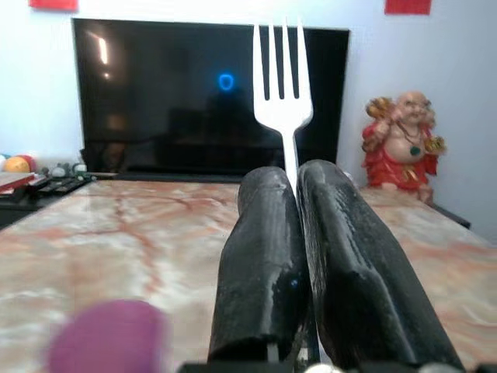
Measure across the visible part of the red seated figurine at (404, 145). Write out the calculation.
Real size: about 31.1 cm
Endpoints: (362, 139), (444, 151)
Size in the image = sqrt((444 - 362)^2 + (151 - 139)^2) = 83 px
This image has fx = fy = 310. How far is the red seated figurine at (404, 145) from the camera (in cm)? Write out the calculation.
Distance = focal length * real size / size in the image = 310 * 31.1 / 83 = 116.2 cm
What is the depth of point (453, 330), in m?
0.34
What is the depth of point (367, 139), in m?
1.21
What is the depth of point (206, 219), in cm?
62.4
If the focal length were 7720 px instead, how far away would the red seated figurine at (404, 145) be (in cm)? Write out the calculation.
Distance = focal length * real size / size in the image = 7720 * 31.1 / 83 = 2892.7 cm
